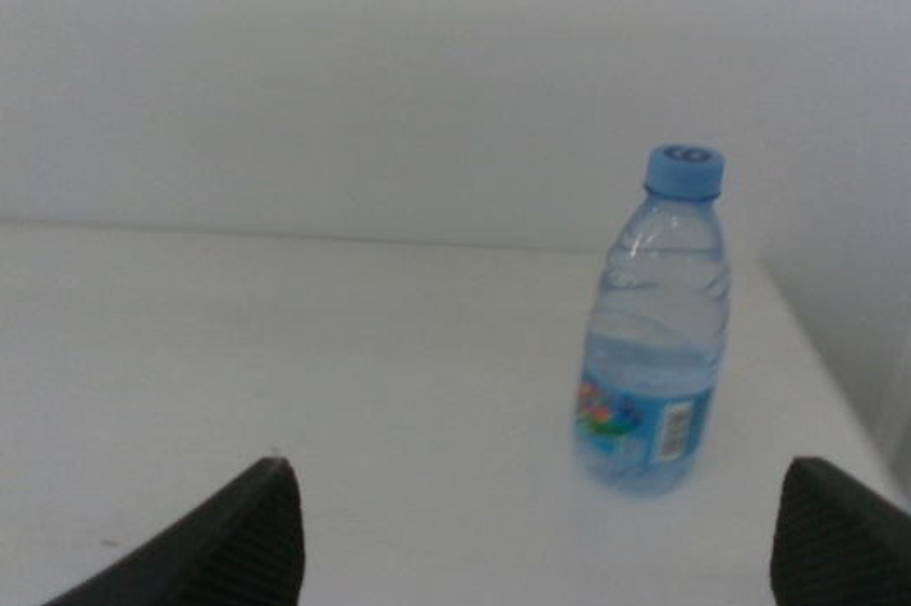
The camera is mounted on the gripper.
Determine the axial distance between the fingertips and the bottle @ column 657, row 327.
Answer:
Around 0.217 m to go.
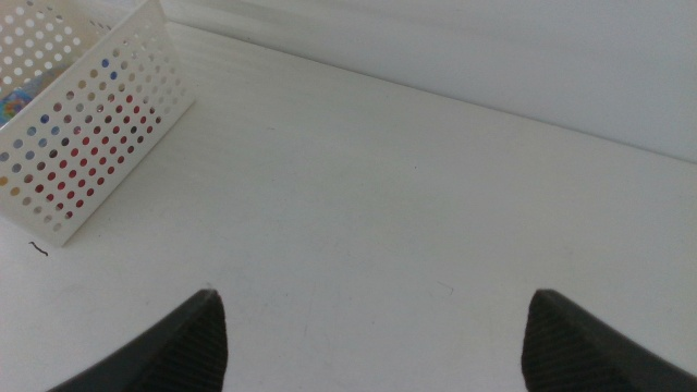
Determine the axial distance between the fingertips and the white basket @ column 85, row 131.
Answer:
Around 0.361 m to go.
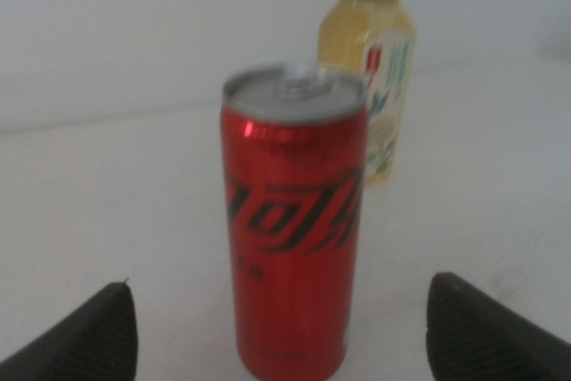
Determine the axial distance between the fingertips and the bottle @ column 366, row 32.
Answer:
Around 0.244 m to go.
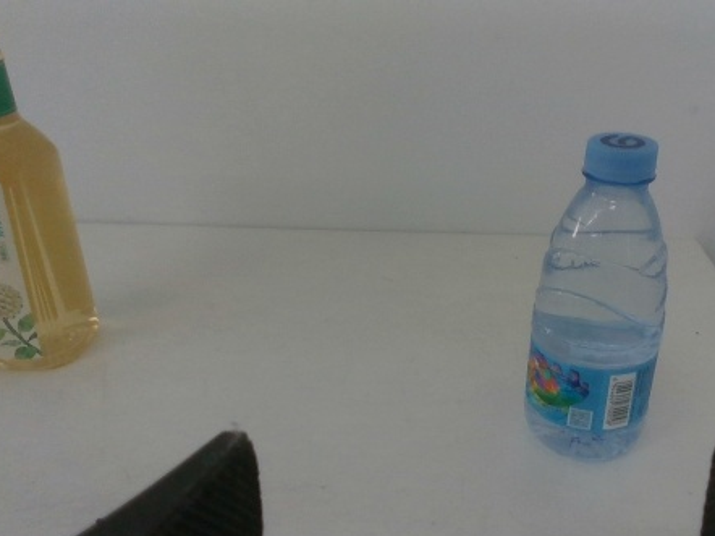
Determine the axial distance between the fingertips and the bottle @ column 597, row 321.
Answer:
Around 0.216 m to go.
